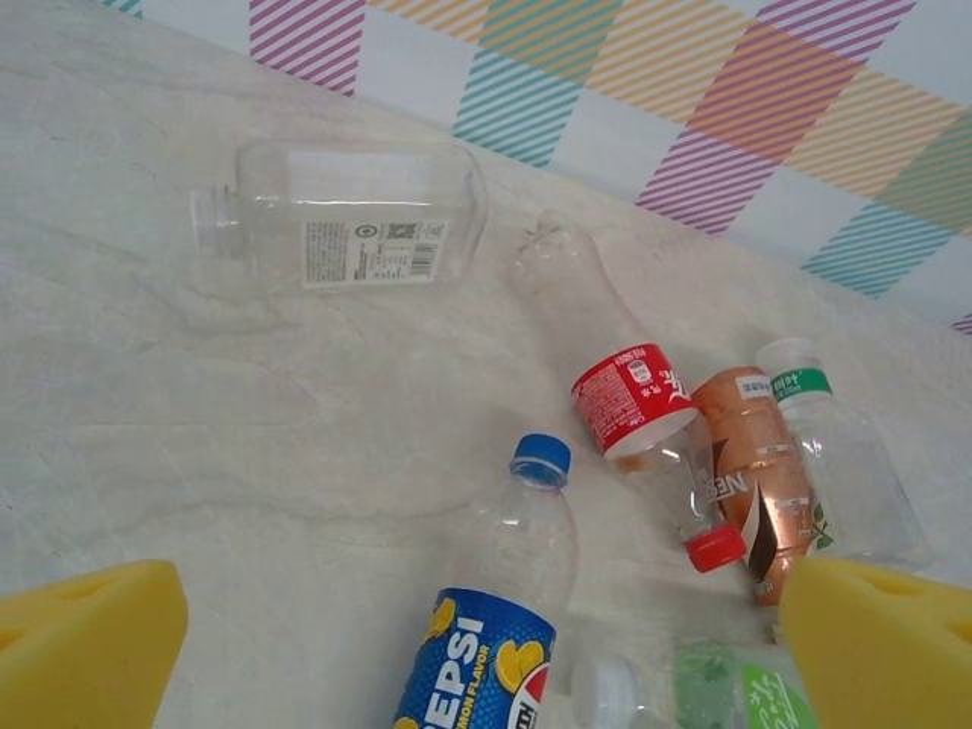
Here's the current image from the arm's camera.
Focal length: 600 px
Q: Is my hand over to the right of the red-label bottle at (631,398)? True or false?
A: False.
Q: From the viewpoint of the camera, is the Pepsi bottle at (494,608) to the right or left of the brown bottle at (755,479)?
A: Left.
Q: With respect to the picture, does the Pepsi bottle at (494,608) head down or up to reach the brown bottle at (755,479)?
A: Up.
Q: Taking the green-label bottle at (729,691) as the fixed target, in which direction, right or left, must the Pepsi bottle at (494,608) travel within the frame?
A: Right.
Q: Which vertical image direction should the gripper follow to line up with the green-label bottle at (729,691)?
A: Down.
